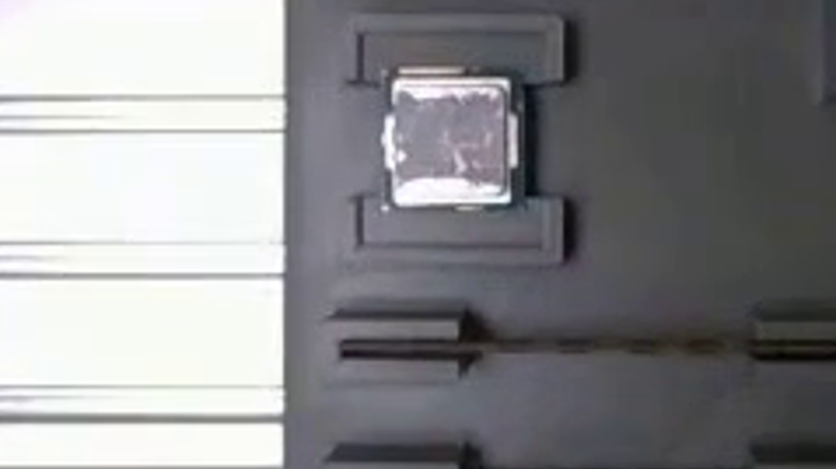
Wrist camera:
What distance separates the processor chip located at (449, 120) from the camera in cm?
35.4 cm.
What would you say the width of the processor chip located at (449, 120) is in cm?
3.5 cm.
